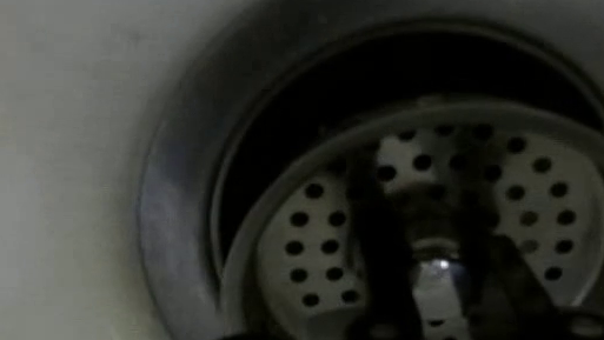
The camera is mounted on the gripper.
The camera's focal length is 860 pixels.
Camera-to-spot at (529, 4) range? [cm] Round it. Number only.

15

Where along the depth axis is the round metal sink strainer near (310, 248), counting from the camera? [cm] Round it. Number only.

18

Are the camera and the spot at (312, 66) separated by more than 10 centimeters? True or false?

true

From where this photo was taken, how far away is the spot at (352, 313)? [cm] Round it. Number only.

18

